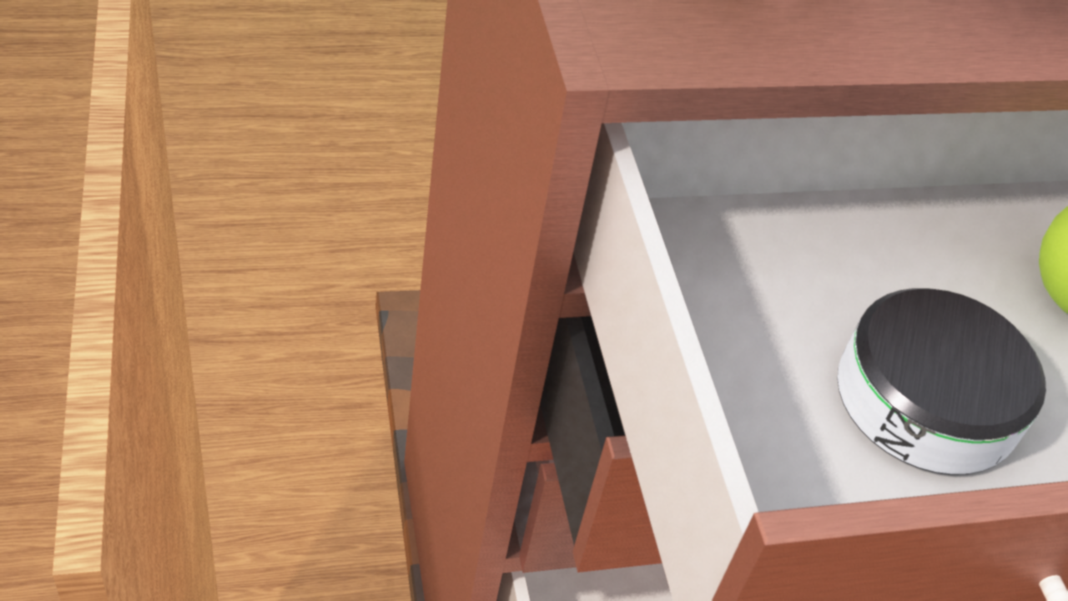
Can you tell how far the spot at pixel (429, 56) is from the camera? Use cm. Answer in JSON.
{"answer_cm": 298.6}
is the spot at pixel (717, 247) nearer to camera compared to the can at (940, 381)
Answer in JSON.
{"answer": false}
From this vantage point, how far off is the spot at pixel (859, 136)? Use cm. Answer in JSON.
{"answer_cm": 64.2}
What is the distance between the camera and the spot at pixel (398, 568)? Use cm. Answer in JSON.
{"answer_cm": 208.4}
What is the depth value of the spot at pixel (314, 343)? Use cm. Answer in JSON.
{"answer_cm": 237.3}
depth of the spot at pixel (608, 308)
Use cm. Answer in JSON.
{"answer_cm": 56.4}
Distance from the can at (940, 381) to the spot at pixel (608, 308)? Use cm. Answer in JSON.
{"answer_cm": 14.6}
